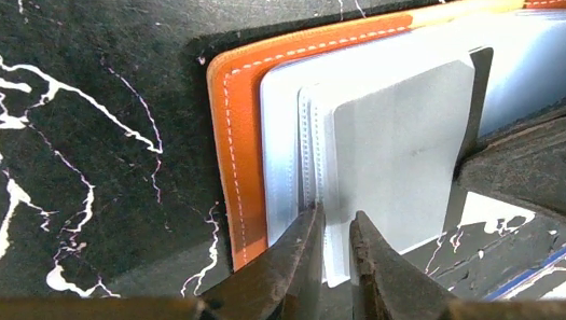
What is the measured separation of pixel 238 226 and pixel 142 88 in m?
0.049

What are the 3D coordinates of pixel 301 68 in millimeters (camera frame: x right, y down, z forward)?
(5, -22, 114)

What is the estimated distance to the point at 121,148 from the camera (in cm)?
11.8

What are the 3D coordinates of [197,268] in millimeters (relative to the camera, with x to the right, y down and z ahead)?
(-27, 35, 156)

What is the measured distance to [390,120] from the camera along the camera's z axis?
0.441 ft

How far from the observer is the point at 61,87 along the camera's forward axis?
10.4 centimetres

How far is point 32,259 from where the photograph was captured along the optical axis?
0.127 metres

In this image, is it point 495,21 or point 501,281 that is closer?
point 495,21

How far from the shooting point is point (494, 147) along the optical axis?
0.153 meters

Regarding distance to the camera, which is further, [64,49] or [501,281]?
[501,281]

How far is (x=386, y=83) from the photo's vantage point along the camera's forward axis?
12.5 centimetres

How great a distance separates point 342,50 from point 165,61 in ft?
0.142

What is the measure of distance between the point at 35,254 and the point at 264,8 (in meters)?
0.085

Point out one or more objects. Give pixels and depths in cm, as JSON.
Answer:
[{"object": "grey credit card", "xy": [397, 148], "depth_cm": 14.4}]

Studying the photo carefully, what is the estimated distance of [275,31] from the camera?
0.116 meters

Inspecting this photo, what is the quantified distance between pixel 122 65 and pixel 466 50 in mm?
92

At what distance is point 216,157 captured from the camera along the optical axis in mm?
132

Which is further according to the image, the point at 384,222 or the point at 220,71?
the point at 384,222
